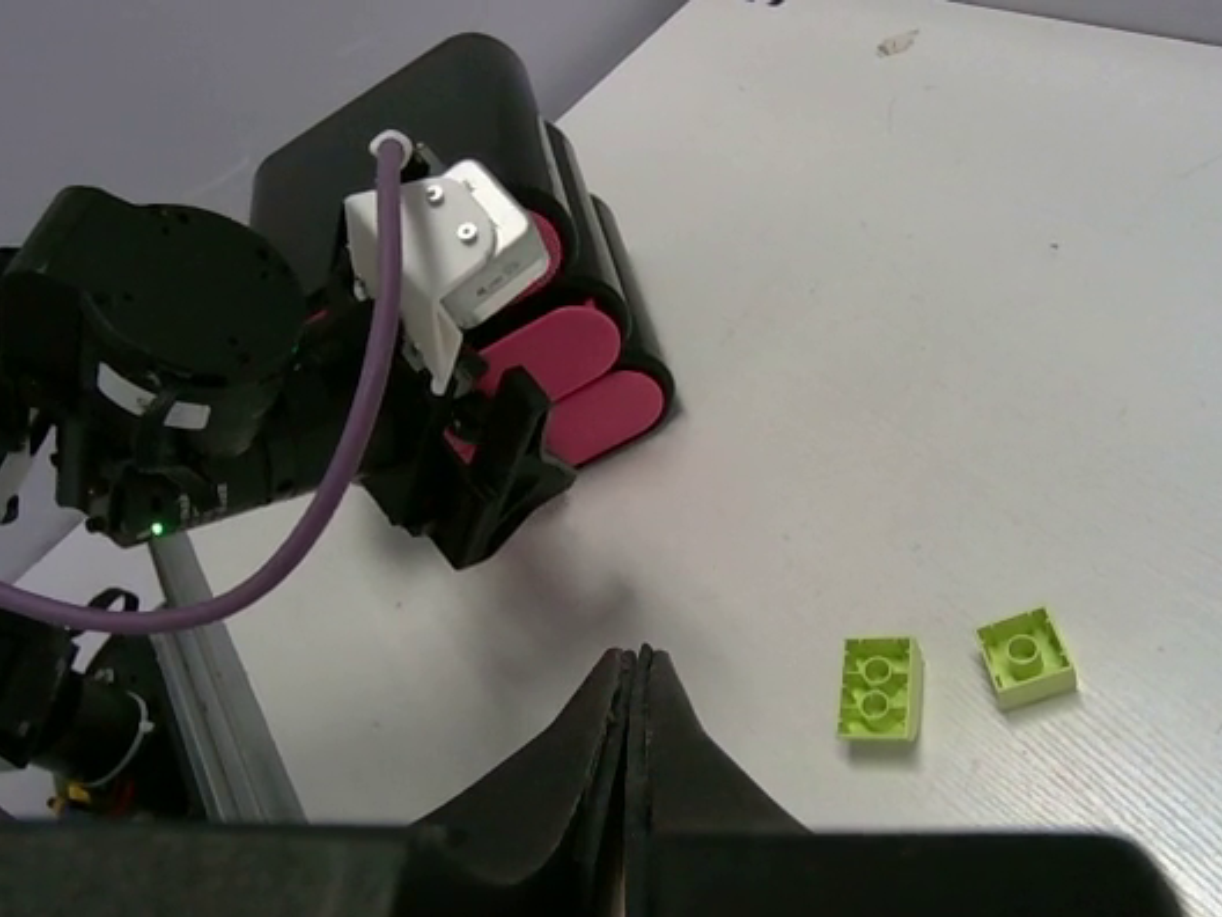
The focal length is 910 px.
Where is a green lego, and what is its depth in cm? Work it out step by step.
Position in the image: (1028, 661)
Opposite edges: (1014, 619), (1041, 701)
Size in pixels = sqrt((1041 - 1014)^2 + (701 - 619)^2) = 86 px
Real size ≈ 3.6 cm
Depth = focal length * real size / size in pixels = 910 * 3.6 / 86 = 38.1 cm
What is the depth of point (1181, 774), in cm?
34.5
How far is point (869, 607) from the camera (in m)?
0.439
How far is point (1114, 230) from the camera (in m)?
0.492
